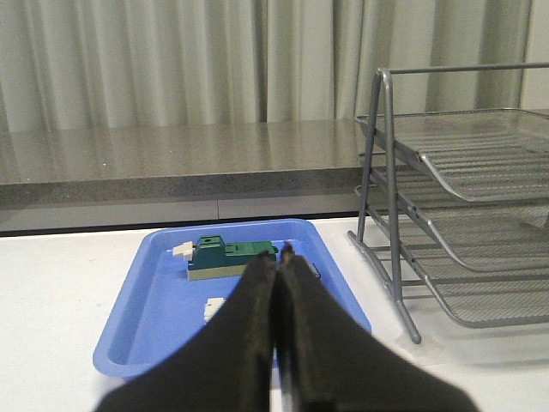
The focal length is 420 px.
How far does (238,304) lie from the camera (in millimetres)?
91

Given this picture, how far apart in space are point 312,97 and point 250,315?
4.274 ft

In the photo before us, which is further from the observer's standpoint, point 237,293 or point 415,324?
point 415,324

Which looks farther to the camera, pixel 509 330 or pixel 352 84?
pixel 352 84

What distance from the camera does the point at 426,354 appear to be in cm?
41.6

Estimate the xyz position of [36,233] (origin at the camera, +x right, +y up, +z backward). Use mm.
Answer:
(-424, -83, -754)

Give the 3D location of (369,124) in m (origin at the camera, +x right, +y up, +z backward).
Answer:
(0.122, 0.080, -0.546)

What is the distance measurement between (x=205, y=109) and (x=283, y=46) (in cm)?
31.2

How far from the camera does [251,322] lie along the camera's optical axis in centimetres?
8.3

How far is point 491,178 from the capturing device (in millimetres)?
428

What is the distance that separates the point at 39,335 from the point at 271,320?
468mm

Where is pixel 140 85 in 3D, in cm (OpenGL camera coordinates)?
(-42.6, 32.0, -133.5)

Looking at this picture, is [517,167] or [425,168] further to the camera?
[517,167]

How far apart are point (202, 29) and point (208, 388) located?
4.296 feet

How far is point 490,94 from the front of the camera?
54.78 inches

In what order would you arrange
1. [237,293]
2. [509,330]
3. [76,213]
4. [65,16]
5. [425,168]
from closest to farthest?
[237,293], [425,168], [509,330], [76,213], [65,16]

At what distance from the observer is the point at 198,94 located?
1.33 metres

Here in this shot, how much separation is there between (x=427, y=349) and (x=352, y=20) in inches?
42.54

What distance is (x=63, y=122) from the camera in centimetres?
130.7

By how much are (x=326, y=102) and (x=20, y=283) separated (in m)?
1.01

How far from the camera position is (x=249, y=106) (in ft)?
4.40

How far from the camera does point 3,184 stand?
0.72 metres

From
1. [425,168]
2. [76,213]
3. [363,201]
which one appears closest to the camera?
[425,168]
